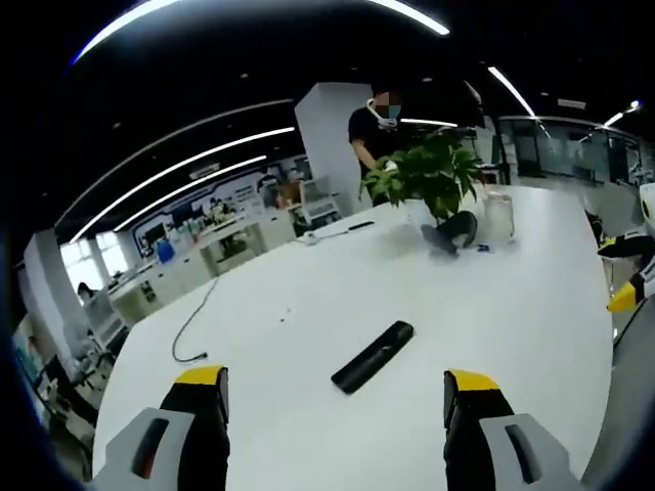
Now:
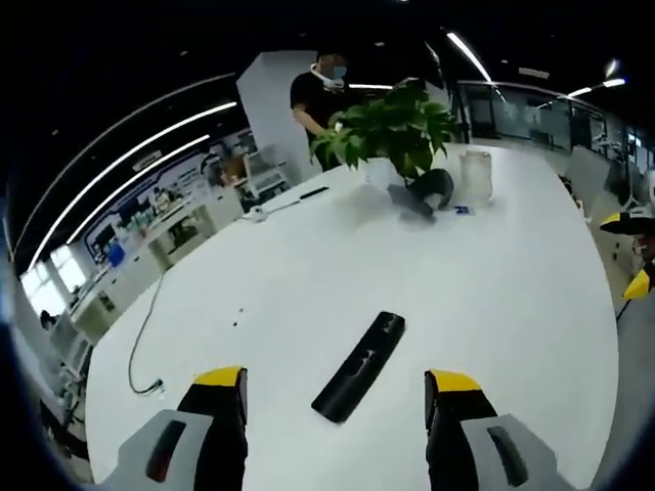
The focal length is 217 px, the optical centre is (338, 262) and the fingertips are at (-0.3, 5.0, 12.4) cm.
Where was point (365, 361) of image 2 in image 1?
[379, 353]
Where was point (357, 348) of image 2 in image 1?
[374, 343]
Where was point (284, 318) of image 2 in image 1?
[322, 320]
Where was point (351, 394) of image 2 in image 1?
[363, 373]
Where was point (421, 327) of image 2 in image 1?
[431, 339]
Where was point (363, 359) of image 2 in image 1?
[378, 351]
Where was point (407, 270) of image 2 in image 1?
[426, 295]
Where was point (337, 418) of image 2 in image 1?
[349, 389]
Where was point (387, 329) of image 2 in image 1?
[400, 333]
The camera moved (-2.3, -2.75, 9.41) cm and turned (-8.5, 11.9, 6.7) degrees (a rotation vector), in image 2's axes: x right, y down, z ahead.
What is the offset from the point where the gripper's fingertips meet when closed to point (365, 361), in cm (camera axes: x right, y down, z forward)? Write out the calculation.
Same point in image 1: (379, 353)
Lens distortion: small
With the camera's turn undone = (379, 353) rotated by (8.5, -11.9, -6.7) degrees = (340, 313)
Disparity in y = 313 - 361 = -48 px
Pixels from centre = 313 - 262 = 51 px
Depth = (focal length * move down - pixels from centre * move ahead) / disparity = (217 * (-2.75) - 51 * 9.41) / (-48) = (-596.75 - 479.91) / (-48) = -1076.66 / (-48) = 22.4 cm
Right of the camera: about 3.0 cm
Down from the camera: about 11.2 cm
From the fingertips = (right, down, depth) - fingertips = (3.0, 11.2, 22.4) - (-0.3, 5.0, 12.4) = (3.3, 6.2, 10.0) cm
Is that point where the fingertips would close? no
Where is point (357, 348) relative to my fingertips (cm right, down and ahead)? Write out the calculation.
Same point in image 1: (374, 343)
Lens distortion: small
With the camera's turn undone = (374, 343) rotated by (8.5, -11.9, -6.7) degrees = (335, 305)
Disparity in y = 305 - 348 = -43 px
Pixels from centre = 305 - 262 = 43 px
Depth = (focal length * move down - pixels from centre * move ahead) / disparity = (217 * (-2.75) - 43 * 9.41) / (-43) = (-596.75 - 404.63) / (-43) = -1001.38 / (-43) = 23.3 cm
Right of the camera: about 2.2 cm
Down from the camera: about 9.7 cm
From the fingertips = (right, down, depth) - fingertips = (2.2, 9.7, 23.3) - (-0.3, 5.0, 12.4) = (2.5, 4.7, 10.9) cm
Is that point where the fingertips would close? no
